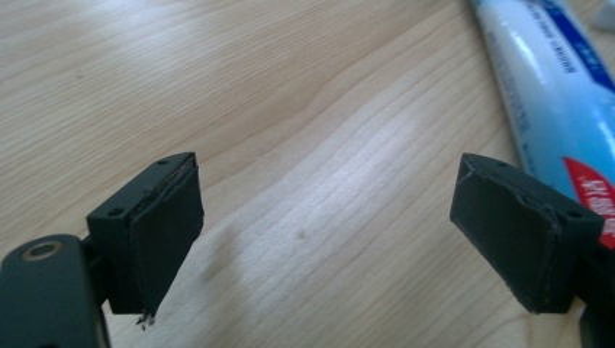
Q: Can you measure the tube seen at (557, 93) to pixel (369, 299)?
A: Best guess: 0.113 m.
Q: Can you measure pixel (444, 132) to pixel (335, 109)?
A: Best guess: 0.054 m.
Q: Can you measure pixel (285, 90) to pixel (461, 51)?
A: Best guess: 0.104 m.
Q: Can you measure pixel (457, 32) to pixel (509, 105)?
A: Best guess: 0.064 m.
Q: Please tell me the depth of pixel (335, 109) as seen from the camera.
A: About 0.155 m from the camera.
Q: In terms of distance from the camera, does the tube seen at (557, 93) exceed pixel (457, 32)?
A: Nope.
